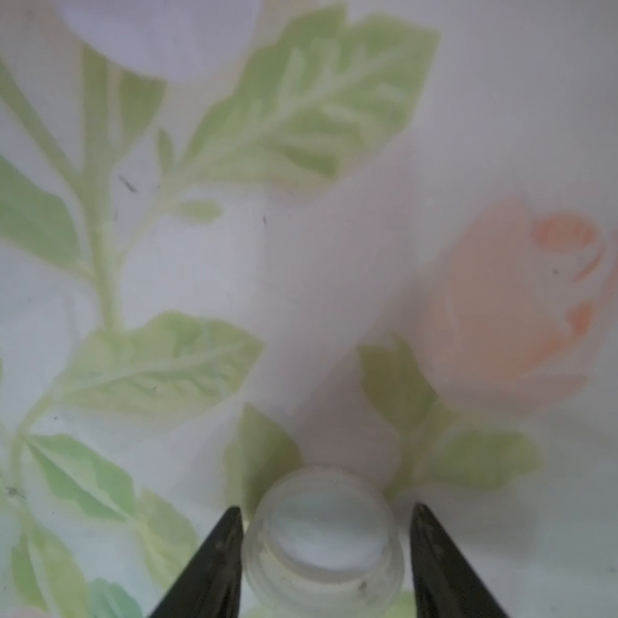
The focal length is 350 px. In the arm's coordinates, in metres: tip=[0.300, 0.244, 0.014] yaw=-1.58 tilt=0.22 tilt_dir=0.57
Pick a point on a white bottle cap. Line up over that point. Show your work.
White bottle cap: at (324, 537)
Spot straight below the gripper: (328, 518)
Gap right in the picture ≈ -0.001 m
Gap up in the picture ≈ -0.006 m
Picture right, in the arm's axes = (cos(yaw), sin(yaw)) = (cos(-1.58), sin(-1.58)) = (-0.009, -1.000)
Picture up, in the arm's axes = (-sin(yaw), cos(yaw)) = (1.000, -0.009)
Move = gap right × picture right + gap up × picture up = -0.001 × (-0.009, -1.000) + (-0.006) × (1.000, -0.009) = (-0.006, 0.001) m
Goal = tip + move = (0.300, 0.244) + (-0.006, 0.001) = (0.294, 0.245) m
Length of the move = √((-0.006)² + 0.001²) = 0.006 m
Lined up already (within 0.02 m)? 0.006 < 0.02, so yes
